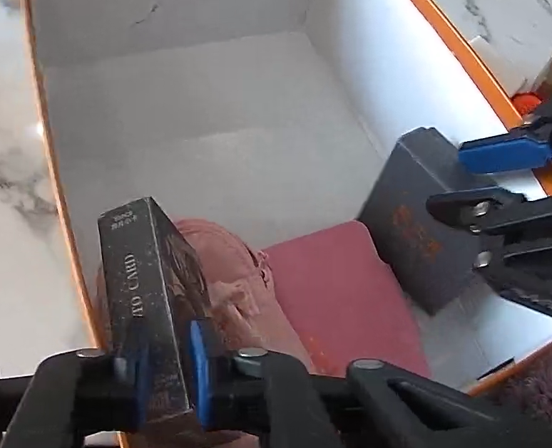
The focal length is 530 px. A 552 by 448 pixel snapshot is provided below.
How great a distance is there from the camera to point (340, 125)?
38.8 centimetres

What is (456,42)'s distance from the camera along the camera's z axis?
0.916 ft

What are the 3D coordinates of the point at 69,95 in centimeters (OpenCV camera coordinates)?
(-14.4, -9.2, 34.9)

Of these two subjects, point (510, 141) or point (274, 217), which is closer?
point (510, 141)

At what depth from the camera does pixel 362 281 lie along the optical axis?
301 mm

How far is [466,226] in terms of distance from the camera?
0.772 ft

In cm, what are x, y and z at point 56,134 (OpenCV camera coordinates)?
(-14.6, -6.1, 33.3)

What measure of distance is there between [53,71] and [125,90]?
0.058m

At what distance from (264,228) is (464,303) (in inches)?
5.54

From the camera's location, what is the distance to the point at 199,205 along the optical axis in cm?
33.1

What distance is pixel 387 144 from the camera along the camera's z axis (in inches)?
14.68

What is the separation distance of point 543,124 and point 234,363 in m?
0.188

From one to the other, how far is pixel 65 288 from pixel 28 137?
11.7 cm

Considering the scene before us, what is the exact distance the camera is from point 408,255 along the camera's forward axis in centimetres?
29.7

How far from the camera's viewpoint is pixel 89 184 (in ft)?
1.052

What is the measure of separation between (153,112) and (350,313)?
0.191 m

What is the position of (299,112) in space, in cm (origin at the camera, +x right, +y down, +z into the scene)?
(1.9, -8.1, 38.7)

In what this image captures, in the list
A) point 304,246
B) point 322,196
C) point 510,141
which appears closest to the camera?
point 510,141

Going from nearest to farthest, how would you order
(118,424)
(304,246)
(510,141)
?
(118,424), (510,141), (304,246)

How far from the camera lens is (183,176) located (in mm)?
339

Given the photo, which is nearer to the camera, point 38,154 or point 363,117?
point 38,154

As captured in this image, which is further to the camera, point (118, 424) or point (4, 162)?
point (4, 162)

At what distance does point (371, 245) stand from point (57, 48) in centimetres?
25.5
